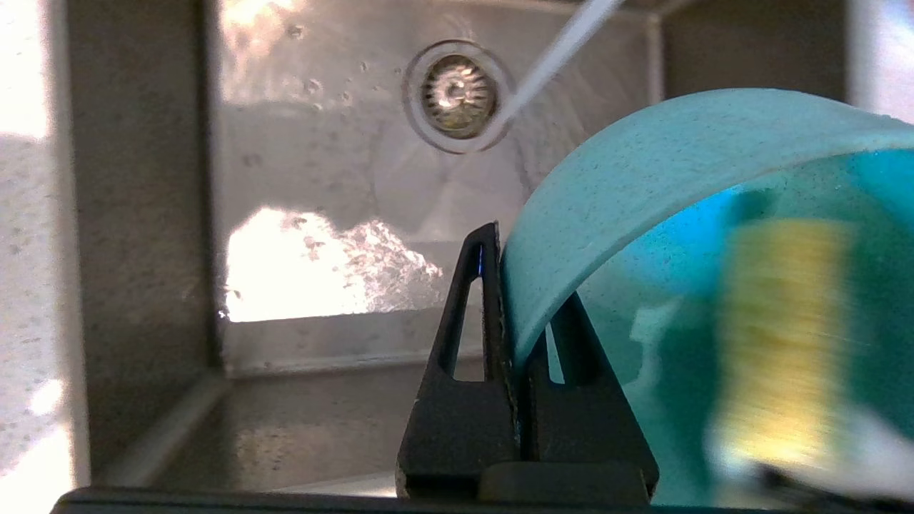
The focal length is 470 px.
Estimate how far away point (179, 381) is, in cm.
32.8
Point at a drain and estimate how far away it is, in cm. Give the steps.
Position in the image: (455, 83)
Edge pixels: (447, 152), (464, 41)
Apparent size = sqrt((464 - 447)^2 + (152 - 41)^2) = 112 px
Actual size ≈ 10.6 cm
Distance from the camera = focal length * actual size / apparent size = 470 * 10.6 / 112 = 44.5 cm
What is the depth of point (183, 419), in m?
0.31
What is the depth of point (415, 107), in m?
0.43
